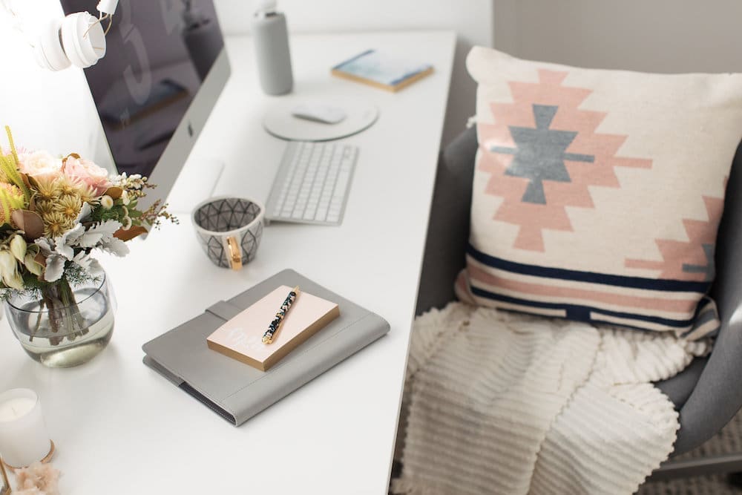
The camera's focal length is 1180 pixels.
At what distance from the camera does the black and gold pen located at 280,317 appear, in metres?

1.437 m.

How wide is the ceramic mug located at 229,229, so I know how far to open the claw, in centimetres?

9.7 cm.

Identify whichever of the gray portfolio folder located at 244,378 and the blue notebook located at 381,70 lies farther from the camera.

The blue notebook.

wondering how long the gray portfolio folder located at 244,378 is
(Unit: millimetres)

274 mm.

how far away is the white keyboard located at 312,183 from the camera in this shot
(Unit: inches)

70.1 in.

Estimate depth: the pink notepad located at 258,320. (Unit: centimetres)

144.6 cm.

